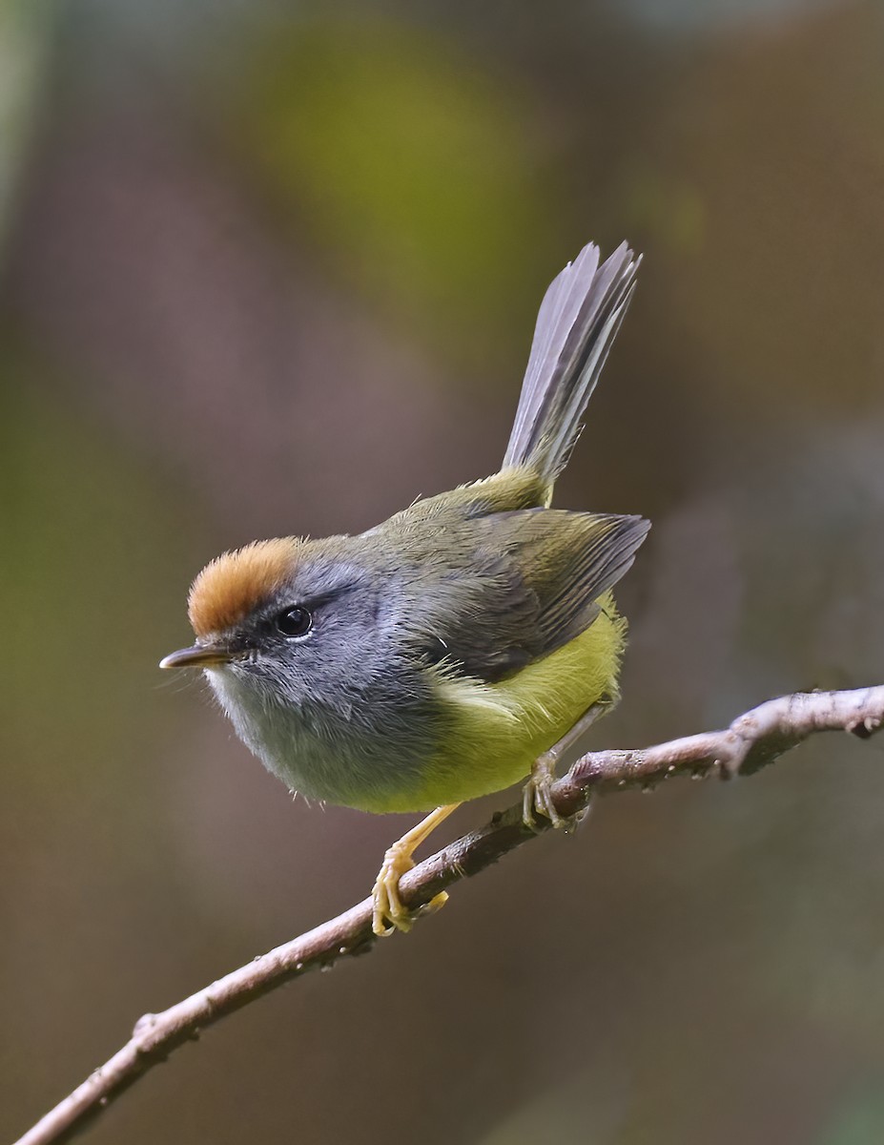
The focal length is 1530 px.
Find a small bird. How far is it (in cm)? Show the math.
Position in the image: (435, 614)
Edges: (303, 792), (636, 260)
Size in the image = sqrt((636 - 303)^2 + (792 - 260)^2) = 628 px
True size ≈ 9.4 cm
Distance from the camera = focal length * true size / size in the image = 1530 * 9.4 / 628 = 22.9 cm
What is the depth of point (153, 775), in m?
0.29
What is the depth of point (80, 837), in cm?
28.8
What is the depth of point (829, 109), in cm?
22.5
